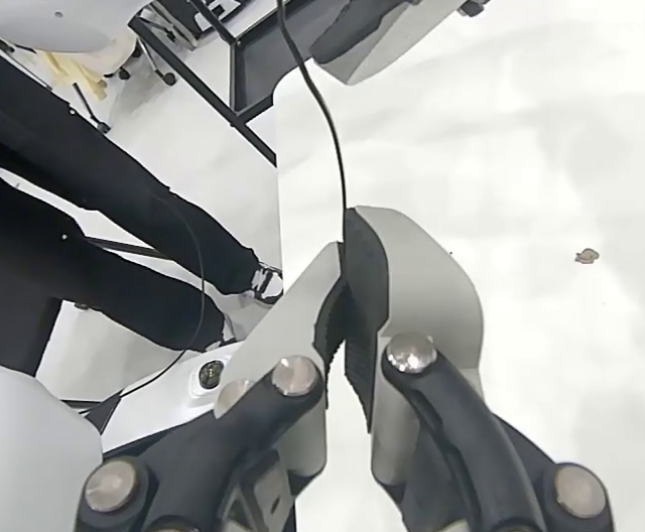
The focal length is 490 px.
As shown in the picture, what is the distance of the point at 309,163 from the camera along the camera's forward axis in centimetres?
50.2

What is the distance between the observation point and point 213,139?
1.816 meters

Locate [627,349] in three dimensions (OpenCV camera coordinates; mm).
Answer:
(172, 49, 269)

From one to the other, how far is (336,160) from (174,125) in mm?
1760

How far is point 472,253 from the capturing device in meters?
0.352

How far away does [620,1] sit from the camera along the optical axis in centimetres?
36.1

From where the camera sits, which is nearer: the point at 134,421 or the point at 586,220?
the point at 586,220

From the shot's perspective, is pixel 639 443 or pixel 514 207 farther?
pixel 514 207

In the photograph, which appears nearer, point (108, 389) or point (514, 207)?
point (514, 207)

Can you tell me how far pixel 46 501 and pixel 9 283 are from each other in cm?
101.8

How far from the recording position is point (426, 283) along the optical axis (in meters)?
0.090

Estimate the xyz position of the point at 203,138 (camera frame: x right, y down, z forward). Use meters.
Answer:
(-0.460, -0.472, 1.861)

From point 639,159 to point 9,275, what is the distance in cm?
97.1

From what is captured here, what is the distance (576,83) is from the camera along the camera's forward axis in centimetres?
35.6

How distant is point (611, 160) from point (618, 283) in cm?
9.1

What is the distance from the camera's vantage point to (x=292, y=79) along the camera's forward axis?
1.958 feet

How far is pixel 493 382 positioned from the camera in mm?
306
